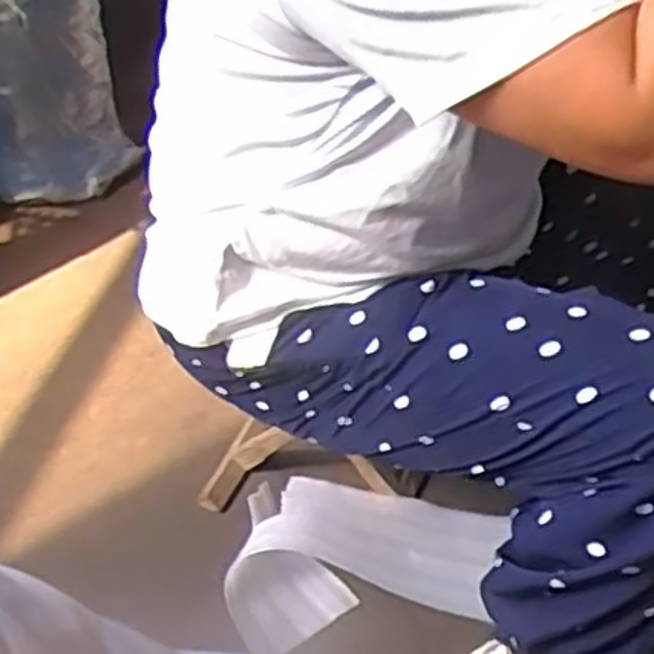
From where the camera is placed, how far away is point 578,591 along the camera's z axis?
2.248 ft

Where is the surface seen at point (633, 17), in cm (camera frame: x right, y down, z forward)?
(16.9, -17.1, 51.8)

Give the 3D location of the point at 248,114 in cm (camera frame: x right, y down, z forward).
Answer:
(-5.8, -15.7, 68.1)

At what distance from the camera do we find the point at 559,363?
2.162ft

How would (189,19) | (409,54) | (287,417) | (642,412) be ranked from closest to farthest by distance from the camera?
(409,54), (642,412), (189,19), (287,417)

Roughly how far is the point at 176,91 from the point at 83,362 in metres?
0.61

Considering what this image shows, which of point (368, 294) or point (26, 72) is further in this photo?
point (26, 72)

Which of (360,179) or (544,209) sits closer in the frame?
(360,179)

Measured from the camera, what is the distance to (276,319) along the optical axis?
2.514 ft

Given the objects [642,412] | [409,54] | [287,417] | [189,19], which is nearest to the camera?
[409,54]

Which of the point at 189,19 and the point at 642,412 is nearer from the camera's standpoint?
the point at 642,412

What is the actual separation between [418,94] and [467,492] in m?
0.68

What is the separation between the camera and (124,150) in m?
1.64

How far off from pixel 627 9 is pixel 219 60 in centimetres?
28.7

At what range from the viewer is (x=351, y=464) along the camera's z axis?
3.825 ft

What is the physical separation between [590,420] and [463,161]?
20.0cm

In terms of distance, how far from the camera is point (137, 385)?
4.141 feet

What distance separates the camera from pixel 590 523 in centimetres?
67.0

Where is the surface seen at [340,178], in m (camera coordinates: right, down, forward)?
(0.010, -0.109, 0.684)

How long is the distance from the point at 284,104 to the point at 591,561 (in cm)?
38.9

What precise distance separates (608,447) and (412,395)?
14.4 cm

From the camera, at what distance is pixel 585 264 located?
3.086 feet

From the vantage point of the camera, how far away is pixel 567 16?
0.51m
